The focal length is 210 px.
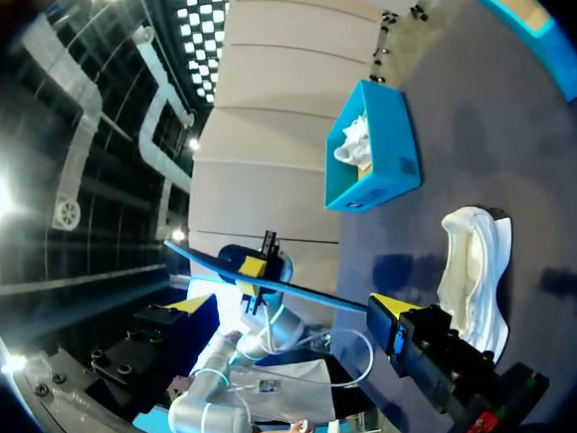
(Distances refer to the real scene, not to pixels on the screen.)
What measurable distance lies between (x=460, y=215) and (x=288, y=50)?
2.47 metres

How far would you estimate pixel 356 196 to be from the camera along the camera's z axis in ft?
1.86

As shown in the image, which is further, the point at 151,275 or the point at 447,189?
the point at 151,275

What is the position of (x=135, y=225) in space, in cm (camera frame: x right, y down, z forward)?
(-399.7, 21.0, 442.8)

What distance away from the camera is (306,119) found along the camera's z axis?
215.7cm

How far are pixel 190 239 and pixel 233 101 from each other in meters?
1.57

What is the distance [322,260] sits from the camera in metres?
2.04

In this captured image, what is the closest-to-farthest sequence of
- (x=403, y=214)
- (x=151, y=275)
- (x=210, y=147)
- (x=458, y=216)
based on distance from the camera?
(x=458, y=216) → (x=403, y=214) → (x=210, y=147) → (x=151, y=275)

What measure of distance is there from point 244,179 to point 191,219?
653 mm

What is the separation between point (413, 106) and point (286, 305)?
6.686ft

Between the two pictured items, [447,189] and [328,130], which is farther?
[328,130]

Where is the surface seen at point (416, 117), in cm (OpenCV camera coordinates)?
(32.9, -25.9, 42.8)

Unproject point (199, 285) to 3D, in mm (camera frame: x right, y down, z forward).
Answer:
(-850, 647, 1794)

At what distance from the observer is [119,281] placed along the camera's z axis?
374.9 cm

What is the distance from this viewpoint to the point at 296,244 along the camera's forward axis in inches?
78.77

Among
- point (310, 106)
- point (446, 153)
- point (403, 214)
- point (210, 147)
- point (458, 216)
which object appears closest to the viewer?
point (458, 216)

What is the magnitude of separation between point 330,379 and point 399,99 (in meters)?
1.20

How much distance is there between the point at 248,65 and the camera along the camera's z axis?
1.88m

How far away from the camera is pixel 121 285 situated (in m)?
3.80

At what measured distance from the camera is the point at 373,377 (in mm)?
464

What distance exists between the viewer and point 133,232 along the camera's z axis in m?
4.33

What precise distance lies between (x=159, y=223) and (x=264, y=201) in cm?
468.5

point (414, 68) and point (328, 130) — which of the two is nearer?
point (414, 68)
